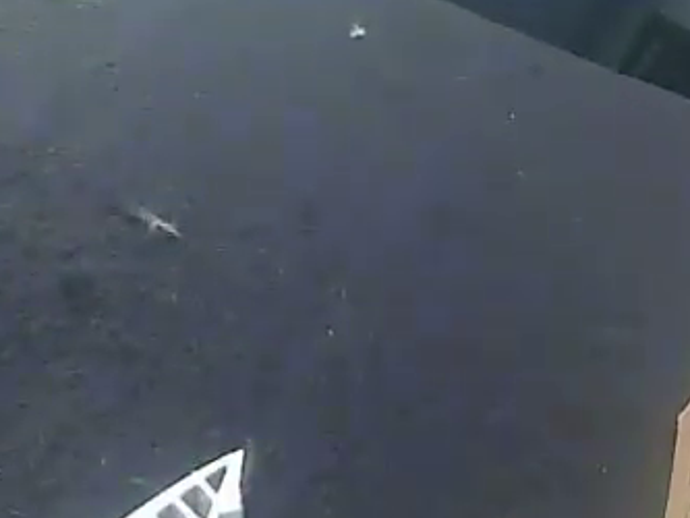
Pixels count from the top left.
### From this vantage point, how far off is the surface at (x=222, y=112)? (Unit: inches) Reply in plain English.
The depth of the surface at (x=222, y=112) is 13.0 inches.

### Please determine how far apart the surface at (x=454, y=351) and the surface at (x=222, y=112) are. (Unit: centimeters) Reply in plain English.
A straight line from the surface at (x=454, y=351) to the surface at (x=222, y=112) would be 12.1 centimeters long.

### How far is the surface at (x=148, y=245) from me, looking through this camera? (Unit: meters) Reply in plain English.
In this image, the depth of the surface at (x=148, y=245) is roughly 0.276 meters.

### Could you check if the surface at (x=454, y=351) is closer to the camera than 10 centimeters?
No

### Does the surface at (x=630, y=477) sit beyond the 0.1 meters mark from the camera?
Yes

